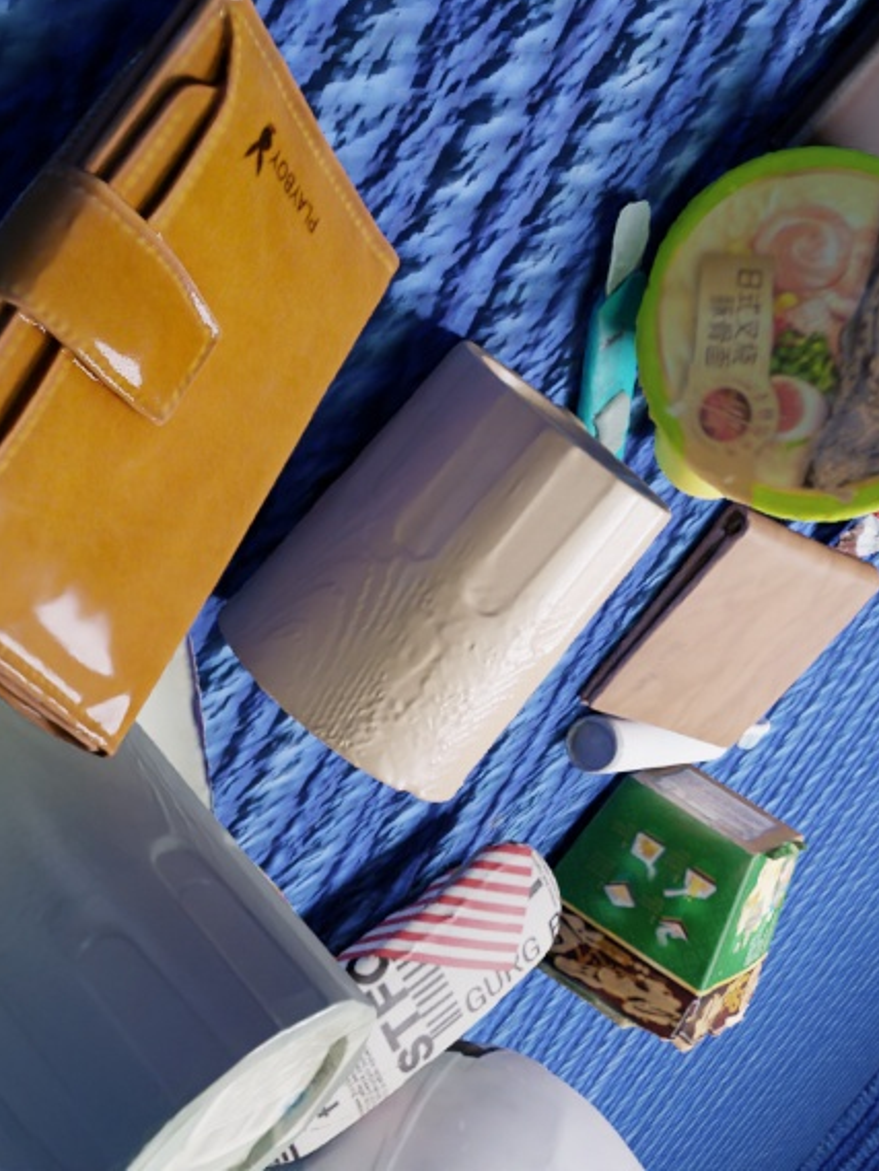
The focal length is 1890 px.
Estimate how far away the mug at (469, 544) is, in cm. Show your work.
Edge pixels: (577, 417), (313, 736)
Physical size across the line of sight ≈ 12.1 cm
Apparent size = √((577 − 313)² + (736 − 417)²) = 414 px
Distance = focal length × physical size / apparent size = 1890 × 12.1 / 414 = 55.2 cm
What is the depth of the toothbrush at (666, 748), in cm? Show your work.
Edge pixels: (566, 732), (762, 740)
Physical size across the line of sight ≈ 9.6 cm
Apparent size = √((762 − 566)² + (740 − 732)²) = 196 px
Distance = focal length × physical size / apparent size = 1890 × 9.6 / 196 = 92.6 cm
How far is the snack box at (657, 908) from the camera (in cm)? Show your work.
Edge pixels: (717, 781), (616, 1024)
Physical size across the line of sight ≈ 13.4 cm
Apparent size = √((717 − 616)² + (1024 − 781)²) = 263 px
Distance = focal length × physical size / apparent size = 1890 × 13.4 / 263 = 96.3 cm
